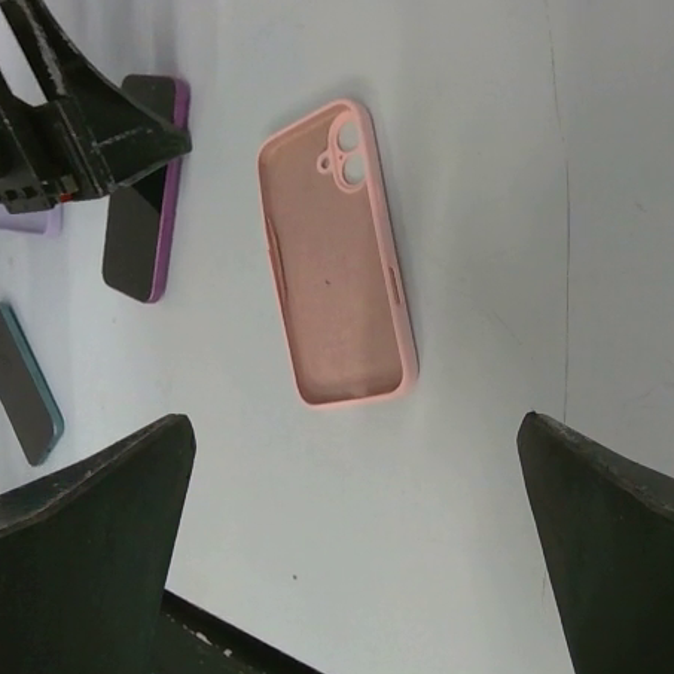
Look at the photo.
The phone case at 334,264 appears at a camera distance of 316 millimetres.
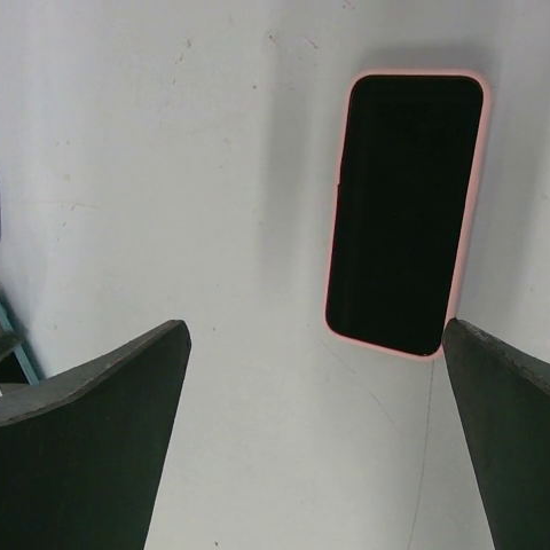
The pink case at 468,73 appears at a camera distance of 216 millimetres.
